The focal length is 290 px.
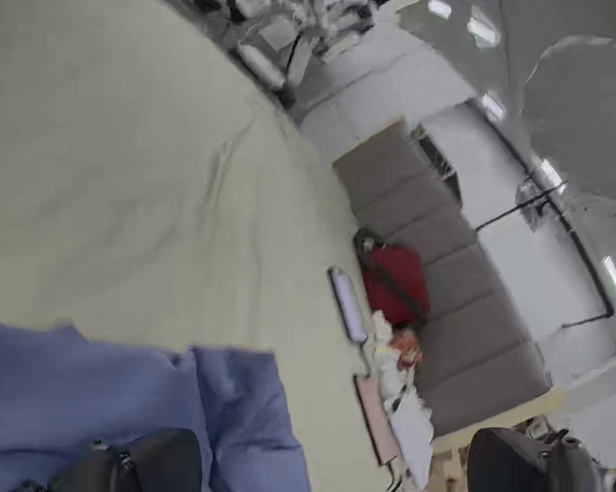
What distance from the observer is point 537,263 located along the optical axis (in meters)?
5.312

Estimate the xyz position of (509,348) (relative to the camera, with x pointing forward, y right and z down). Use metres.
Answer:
(0.613, 0.530, 0.253)

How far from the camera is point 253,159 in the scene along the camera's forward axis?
56.5 cm

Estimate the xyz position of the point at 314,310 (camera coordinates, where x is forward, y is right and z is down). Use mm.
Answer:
(471, 10, 106)

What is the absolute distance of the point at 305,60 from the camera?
219.3 cm

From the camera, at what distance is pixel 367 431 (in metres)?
0.402

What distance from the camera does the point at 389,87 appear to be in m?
2.781

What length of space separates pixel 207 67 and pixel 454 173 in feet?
13.126

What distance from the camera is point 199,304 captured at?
0.270 metres

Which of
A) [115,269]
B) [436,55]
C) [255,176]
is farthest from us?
[436,55]

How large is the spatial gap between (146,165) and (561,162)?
4.800 ft

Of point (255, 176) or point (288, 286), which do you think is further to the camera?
point (255, 176)

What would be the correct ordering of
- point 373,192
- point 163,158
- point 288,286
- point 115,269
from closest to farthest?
point 115,269 < point 163,158 < point 288,286 < point 373,192

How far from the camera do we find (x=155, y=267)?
0.806ft

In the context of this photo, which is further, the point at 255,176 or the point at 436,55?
the point at 436,55

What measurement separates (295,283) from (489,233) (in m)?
7.109

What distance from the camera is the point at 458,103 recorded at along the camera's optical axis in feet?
7.660

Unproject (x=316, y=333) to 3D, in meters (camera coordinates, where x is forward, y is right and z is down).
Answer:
(0.436, 0.012, 0.135)

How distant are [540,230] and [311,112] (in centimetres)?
587.0

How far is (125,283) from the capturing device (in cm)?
21.0

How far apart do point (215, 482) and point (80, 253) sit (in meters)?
0.200

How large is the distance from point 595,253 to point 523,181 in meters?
2.390

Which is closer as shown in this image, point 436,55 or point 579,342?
point 436,55
